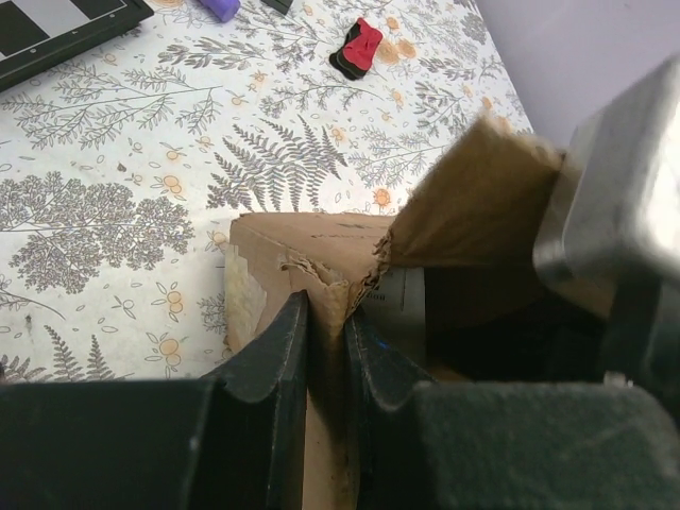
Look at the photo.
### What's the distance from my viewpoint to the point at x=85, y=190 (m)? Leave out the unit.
0.303

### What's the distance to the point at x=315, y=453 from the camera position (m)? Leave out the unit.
0.132

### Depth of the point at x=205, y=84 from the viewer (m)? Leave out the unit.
0.379

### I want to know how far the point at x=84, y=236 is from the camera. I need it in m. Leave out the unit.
0.294

